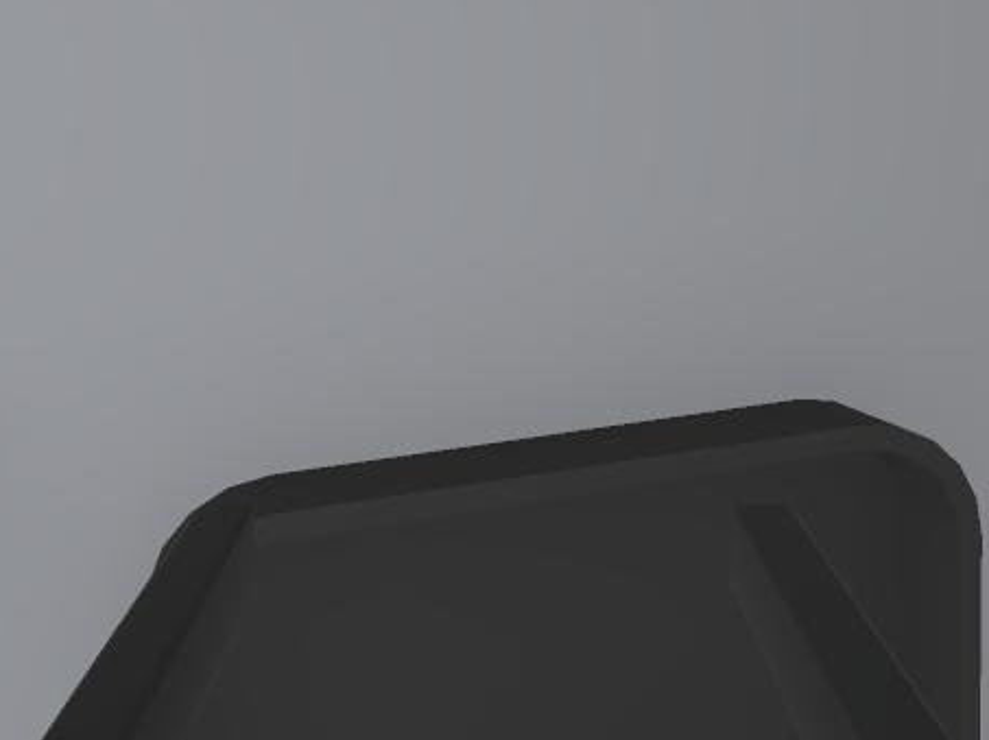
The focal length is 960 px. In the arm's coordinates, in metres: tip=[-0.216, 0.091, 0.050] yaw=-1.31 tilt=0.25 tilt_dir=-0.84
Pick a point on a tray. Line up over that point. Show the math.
Tray: at (564, 647)
Spot straight below the gripper: (430, 440)
Gap right in the image ≈ 0.025 m
Gap up in the image ≈ -0.043 m
Image right, in the arm's axes = (cos(yaw), sin(yaw)) = (cos(-1.31), sin(-1.31)) = (0.258, -0.966)
Image up, in the arm's axes = (-sin(yaw), cos(yaw)) = (0.966, 0.258)
Move = gap right * image right + gap up * image up = 0.025 * (0.258, -0.966) + (-0.043) * (0.966, 0.258) = (-0.035, -0.035) m
Target = tip + move = (-0.216, 0.091) + (-0.035, -0.035) = (-0.251, 0.056) m
Distance to move = sqrt((-0.035)^2 + (-0.035)^2) = 0.049 m
Lined up before moving (within 0.02 m)? 0.049 >= 0.02, so no
